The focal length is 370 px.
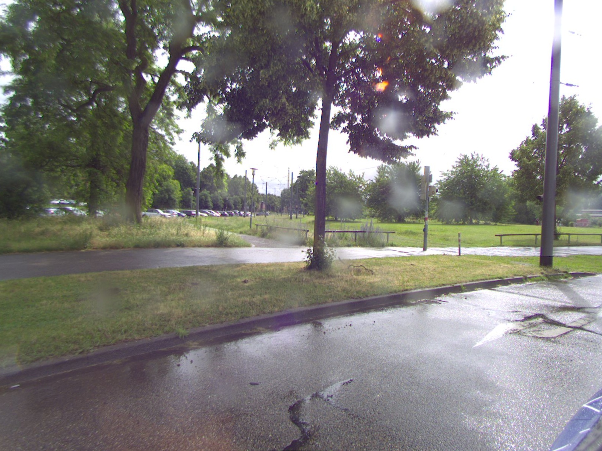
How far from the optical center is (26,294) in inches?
240

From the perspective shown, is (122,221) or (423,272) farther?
(122,221)

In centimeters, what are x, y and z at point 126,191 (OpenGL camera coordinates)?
(-746, 140, -1582)

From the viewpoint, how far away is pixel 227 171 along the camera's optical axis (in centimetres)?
1575

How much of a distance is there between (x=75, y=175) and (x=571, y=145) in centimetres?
3202

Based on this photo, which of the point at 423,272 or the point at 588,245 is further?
the point at 588,245

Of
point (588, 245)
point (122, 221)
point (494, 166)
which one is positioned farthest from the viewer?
point (494, 166)

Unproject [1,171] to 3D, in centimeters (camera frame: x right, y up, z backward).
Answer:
(-1498, 258, -1843)

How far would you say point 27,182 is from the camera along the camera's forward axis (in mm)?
18662

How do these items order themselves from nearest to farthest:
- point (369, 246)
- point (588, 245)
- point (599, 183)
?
point (369, 246) < point (588, 245) < point (599, 183)

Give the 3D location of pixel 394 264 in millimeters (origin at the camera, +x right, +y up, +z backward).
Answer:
(2832, -1115, -11332)

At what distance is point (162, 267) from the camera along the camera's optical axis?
9.00 m

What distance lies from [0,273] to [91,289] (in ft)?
9.11

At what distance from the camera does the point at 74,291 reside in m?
6.36

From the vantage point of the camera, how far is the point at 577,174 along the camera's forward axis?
87.4 feet

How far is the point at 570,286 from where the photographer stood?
28.1 ft

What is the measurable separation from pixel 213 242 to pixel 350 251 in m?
5.51

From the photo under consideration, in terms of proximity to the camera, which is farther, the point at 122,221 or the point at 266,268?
the point at 122,221

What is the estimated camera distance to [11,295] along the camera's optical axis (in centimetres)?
602

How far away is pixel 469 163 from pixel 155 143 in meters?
45.4

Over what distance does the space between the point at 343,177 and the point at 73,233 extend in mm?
48154

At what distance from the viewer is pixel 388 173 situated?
58522 millimetres

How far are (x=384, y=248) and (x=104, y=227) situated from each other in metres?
11.9
